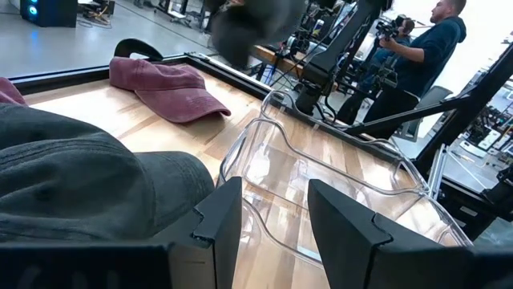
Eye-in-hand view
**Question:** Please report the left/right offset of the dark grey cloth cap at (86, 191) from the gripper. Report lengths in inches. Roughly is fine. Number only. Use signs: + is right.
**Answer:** -6

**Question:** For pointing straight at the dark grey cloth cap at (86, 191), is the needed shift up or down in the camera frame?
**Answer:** down

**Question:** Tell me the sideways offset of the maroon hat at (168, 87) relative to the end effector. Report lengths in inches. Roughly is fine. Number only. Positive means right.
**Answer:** -7

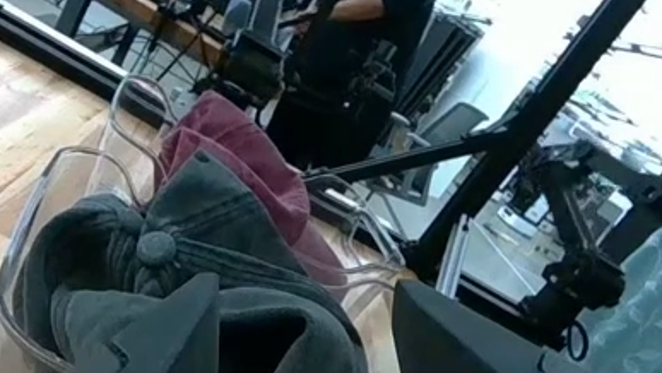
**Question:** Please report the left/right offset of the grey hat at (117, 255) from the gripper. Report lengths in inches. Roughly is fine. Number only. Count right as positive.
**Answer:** -3

